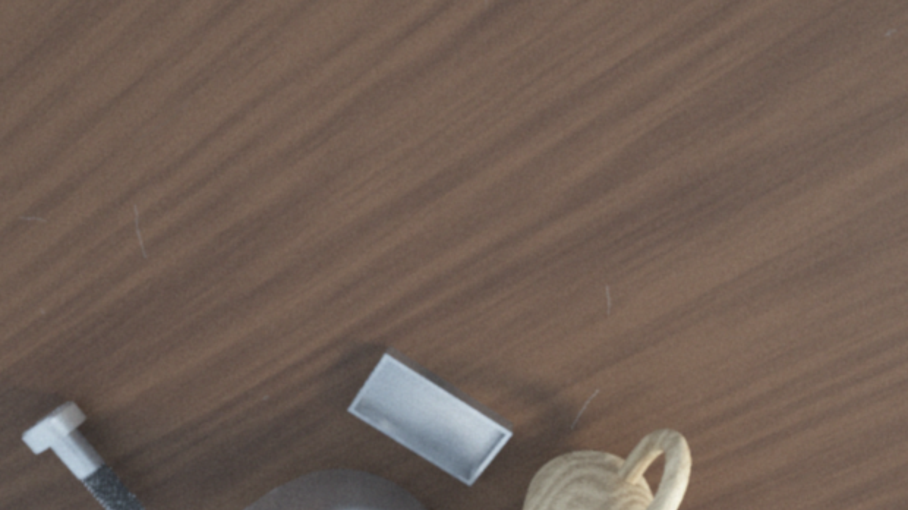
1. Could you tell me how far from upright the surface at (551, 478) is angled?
Approximately 6°.
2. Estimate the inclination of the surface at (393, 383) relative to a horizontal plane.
Approximately 0°.
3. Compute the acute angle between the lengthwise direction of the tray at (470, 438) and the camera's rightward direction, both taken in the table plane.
Approximately 32°.
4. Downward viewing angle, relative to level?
Approximately 72°.
